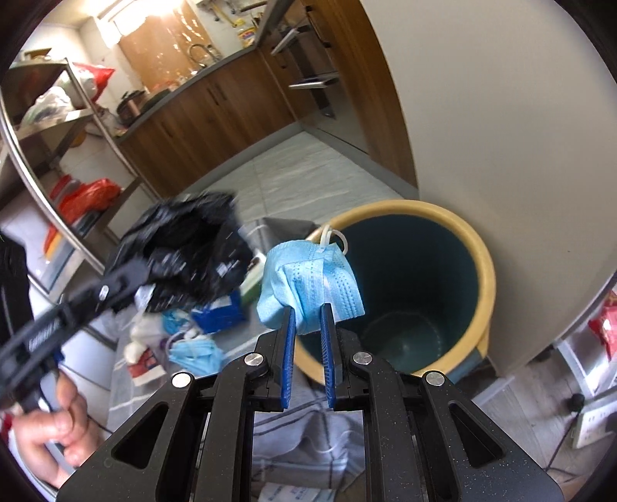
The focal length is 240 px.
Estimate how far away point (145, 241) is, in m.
0.133
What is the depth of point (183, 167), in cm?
151.8
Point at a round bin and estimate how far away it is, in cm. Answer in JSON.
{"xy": [423, 269], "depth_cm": 35.7}
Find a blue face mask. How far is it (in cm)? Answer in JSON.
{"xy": [305, 276], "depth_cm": 12.2}
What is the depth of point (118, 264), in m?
0.124
